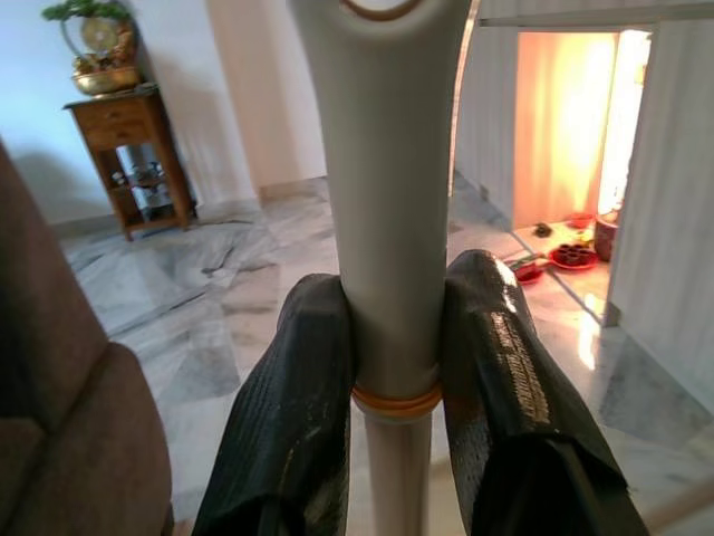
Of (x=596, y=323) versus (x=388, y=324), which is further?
(x=596, y=323)

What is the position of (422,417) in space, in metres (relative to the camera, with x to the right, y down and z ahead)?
(0.014, 0.033, 0.100)

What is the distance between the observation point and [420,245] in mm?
76

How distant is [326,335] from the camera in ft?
0.230

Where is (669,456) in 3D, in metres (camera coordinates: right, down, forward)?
(0.605, 0.371, 0.884)

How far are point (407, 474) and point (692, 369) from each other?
1.075 metres

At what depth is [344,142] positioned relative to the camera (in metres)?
0.069

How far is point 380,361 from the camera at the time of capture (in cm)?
9.0

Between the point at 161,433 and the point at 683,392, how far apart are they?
111.0 centimetres

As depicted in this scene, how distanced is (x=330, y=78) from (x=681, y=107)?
1.049 meters

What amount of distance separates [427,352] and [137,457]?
2.978ft

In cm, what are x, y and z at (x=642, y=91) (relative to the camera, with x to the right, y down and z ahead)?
(59.7, -37.1, 96.0)

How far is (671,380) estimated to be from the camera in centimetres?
103.6

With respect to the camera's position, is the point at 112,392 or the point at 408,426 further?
the point at 112,392

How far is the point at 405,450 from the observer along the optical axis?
0.111m

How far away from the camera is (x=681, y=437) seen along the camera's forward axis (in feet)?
3.009

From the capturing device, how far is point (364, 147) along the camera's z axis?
0.067 metres

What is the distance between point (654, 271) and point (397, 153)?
1139mm

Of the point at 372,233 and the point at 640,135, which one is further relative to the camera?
the point at 640,135

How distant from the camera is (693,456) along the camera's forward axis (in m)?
0.878

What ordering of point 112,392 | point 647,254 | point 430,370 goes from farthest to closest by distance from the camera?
point 647,254
point 112,392
point 430,370

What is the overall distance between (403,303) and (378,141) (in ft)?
0.097

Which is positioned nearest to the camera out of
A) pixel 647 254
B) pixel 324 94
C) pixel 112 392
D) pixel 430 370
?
pixel 324 94
